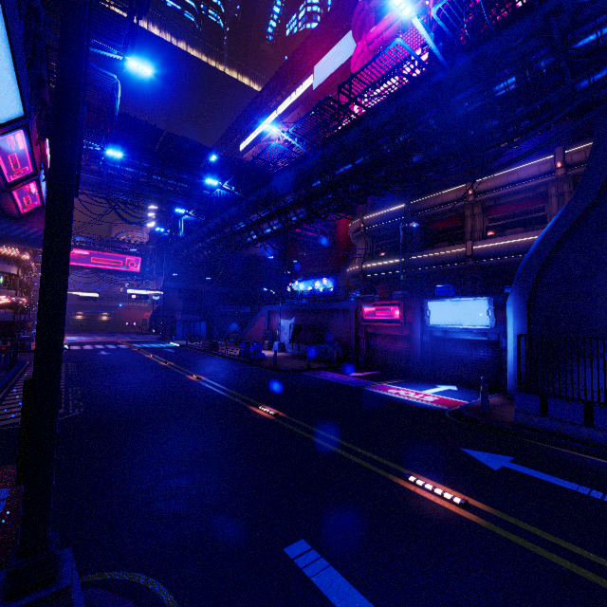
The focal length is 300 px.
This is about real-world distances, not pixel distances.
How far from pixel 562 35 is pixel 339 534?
1494 cm

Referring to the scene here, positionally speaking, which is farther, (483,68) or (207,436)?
(483,68)

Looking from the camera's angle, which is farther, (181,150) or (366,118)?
(181,150)

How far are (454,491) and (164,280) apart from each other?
41118mm

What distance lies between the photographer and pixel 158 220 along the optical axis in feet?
198

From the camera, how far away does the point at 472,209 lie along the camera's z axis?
72.9 ft

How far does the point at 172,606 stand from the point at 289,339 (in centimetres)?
2542

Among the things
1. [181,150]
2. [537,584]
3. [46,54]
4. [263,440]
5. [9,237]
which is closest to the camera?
[537,584]

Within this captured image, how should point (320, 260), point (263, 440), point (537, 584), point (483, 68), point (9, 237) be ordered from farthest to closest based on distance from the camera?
point (320, 260) > point (9, 237) > point (483, 68) > point (263, 440) > point (537, 584)

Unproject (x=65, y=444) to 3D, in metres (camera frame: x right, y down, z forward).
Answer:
(-5.94, 3.52, 7.59)

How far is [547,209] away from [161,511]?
2437 cm

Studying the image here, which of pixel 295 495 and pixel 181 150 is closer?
pixel 295 495

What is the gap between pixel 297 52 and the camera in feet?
161

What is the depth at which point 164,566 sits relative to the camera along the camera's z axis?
12.9 feet

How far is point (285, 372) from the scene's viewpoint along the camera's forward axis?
63.0 ft

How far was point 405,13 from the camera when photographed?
9383mm

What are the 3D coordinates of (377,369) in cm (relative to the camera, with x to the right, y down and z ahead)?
(519, 465, 2142)

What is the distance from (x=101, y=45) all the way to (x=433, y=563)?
17334 millimetres

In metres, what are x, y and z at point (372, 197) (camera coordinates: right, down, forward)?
(6.80, -10.46, 30.02)

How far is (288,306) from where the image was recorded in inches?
1163

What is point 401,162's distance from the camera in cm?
1482

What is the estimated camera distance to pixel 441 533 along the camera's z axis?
4695 mm

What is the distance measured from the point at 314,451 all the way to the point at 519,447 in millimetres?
5573
